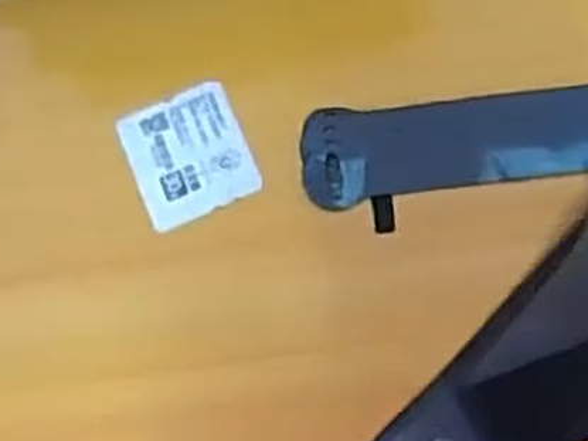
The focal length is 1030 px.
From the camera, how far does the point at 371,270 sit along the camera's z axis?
43.2 centimetres

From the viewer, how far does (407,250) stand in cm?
43.5

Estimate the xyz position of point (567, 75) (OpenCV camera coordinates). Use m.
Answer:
(0.122, -0.065, 0.448)

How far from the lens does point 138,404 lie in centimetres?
43.0

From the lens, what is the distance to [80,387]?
1.438 feet

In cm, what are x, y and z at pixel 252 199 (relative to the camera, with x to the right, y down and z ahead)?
(-1.6, -0.9, 45.6)

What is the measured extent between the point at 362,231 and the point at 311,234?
2.1cm

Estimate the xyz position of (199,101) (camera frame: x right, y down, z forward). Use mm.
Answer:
(-40, -53, 480)

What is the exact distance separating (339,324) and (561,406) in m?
0.219

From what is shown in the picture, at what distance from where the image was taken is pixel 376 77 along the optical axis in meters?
0.477

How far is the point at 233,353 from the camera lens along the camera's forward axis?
0.431 metres

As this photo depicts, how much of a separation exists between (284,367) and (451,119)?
12.8 centimetres

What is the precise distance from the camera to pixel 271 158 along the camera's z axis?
0.462 metres

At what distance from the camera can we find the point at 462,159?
44.0cm

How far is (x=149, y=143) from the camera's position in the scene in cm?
47.7
